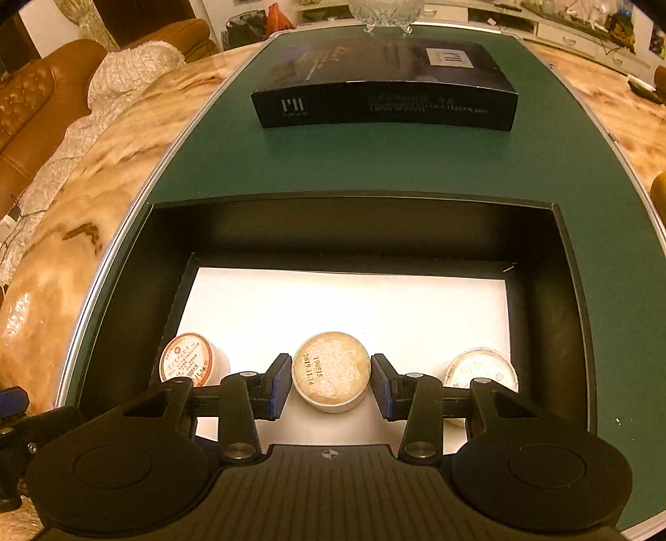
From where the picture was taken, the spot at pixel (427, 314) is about 0.179 m away.
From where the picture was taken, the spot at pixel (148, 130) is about 0.421 m away.
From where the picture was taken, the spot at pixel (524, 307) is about 0.166 m away.
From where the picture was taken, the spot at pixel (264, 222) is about 0.188 m away.
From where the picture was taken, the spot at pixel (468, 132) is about 0.258 m away.
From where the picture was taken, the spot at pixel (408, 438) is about 0.063 m away.
